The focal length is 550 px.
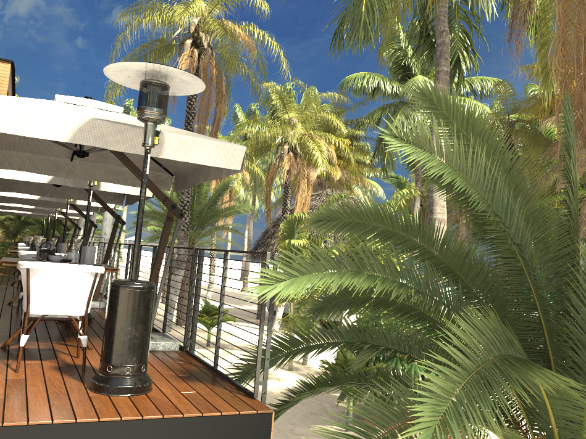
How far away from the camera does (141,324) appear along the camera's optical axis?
361cm

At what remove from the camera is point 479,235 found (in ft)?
17.0

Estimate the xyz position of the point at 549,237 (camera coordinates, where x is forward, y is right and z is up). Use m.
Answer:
(4.29, 2.00, -0.14)

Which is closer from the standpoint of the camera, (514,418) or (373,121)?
(514,418)

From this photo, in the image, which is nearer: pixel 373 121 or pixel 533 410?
pixel 533 410

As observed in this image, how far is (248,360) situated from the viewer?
4.42 meters

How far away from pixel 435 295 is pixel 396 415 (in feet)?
3.43

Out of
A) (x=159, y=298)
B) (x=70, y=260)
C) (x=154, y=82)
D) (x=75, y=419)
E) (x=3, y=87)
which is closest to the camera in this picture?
(x=75, y=419)

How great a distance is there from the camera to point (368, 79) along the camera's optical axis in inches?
1103

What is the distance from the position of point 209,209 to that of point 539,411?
1714cm

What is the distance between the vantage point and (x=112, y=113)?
485 cm

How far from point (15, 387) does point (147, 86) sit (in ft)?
7.06

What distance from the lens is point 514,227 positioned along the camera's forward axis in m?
3.88

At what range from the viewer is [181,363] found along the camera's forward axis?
15.3 ft

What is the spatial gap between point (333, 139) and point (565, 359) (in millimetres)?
17970

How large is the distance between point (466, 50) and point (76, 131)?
12.1 metres

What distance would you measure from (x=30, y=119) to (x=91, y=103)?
1.09 m

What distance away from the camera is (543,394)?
3.51 m

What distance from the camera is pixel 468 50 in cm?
1351

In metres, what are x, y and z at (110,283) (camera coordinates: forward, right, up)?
(3.63, -1.21, -0.42)

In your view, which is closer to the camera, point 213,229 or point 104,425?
point 104,425

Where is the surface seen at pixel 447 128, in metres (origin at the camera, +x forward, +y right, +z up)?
(4.58, 1.30, 0.76)

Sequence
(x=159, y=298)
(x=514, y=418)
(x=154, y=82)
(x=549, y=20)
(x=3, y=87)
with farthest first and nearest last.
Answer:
(x=3, y=87) > (x=549, y=20) > (x=159, y=298) > (x=514, y=418) > (x=154, y=82)
